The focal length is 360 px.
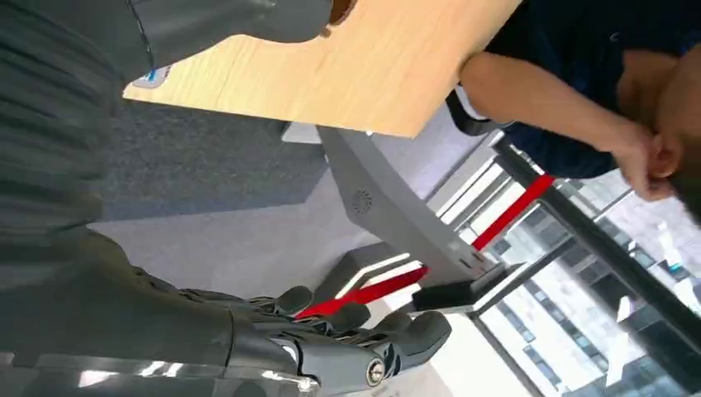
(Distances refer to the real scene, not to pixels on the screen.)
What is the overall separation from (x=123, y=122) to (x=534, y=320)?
133.38 inches

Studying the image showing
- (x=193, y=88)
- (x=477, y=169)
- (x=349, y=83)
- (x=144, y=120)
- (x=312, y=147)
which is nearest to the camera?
(x=193, y=88)

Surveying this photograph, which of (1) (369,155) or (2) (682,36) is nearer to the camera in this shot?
(2) (682,36)

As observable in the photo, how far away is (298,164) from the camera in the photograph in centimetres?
193.8

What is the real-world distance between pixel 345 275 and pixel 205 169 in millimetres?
2157

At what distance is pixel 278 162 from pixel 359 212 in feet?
2.087

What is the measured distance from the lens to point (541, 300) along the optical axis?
10.328 ft

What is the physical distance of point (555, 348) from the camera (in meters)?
3.092

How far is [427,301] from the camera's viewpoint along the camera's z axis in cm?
111.3

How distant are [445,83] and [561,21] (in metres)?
0.193

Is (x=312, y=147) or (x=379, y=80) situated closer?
(x=379, y=80)

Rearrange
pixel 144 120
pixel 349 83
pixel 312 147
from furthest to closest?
pixel 312 147 → pixel 144 120 → pixel 349 83

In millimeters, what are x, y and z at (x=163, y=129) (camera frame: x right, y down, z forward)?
(-683, -262, 1295)

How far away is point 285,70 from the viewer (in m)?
0.377

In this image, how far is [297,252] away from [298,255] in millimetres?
82

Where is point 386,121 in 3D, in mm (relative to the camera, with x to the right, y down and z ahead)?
(56, -124, 561)

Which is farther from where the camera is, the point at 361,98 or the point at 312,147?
the point at 312,147

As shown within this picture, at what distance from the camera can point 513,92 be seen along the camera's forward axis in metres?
0.523

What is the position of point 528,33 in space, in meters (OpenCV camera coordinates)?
(0.280, -0.264, 0.558)

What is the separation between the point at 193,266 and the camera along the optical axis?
7.260 feet

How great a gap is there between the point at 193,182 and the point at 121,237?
1.467 feet

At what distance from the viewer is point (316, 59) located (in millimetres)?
389

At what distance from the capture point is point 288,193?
2133 mm
